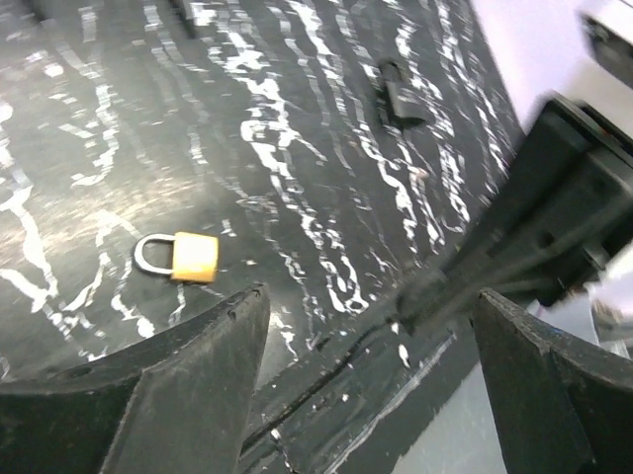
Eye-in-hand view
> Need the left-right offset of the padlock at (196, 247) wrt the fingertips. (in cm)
Best guess: 13.6 cm left.
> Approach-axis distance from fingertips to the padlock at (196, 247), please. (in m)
0.125 m from the fingertips.
